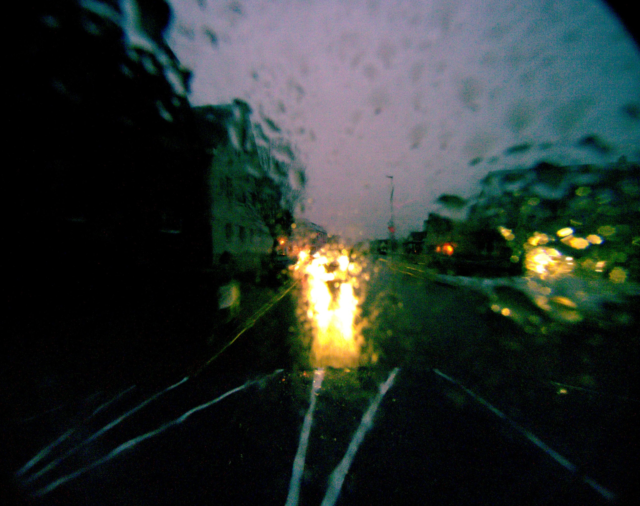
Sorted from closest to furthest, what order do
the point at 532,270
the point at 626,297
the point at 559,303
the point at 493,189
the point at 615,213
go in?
the point at 559,303
the point at 626,297
the point at 532,270
the point at 615,213
the point at 493,189

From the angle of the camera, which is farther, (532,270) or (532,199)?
(532,199)

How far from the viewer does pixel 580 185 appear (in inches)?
809

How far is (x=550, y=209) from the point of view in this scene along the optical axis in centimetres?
2309

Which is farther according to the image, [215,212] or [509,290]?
[215,212]

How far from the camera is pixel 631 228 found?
735 inches

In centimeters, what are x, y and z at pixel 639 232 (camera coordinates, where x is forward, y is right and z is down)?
(1863, 2634, -193)

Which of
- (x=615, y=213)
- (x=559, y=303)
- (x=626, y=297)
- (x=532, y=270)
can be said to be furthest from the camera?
(x=615, y=213)

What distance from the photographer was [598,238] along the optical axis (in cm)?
1915

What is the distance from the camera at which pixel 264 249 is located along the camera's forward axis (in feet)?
81.7

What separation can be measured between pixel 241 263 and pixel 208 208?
16.0 ft

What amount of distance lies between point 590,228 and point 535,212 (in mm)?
6039

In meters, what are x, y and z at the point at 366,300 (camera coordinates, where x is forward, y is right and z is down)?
(7.75, 1.55, 1.55)

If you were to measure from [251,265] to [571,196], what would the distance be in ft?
95.6

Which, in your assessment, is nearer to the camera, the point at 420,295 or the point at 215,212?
the point at 420,295

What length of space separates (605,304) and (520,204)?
92.3 ft

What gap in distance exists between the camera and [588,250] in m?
18.4

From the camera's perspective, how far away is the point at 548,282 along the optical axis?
1062 centimetres

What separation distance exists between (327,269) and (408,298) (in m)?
6.73

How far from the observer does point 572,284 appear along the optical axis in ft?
31.5

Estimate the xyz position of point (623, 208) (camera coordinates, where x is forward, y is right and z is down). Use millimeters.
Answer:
(18738, 25187, -3912)

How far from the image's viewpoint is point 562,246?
21781 mm

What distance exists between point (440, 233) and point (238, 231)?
57.9m
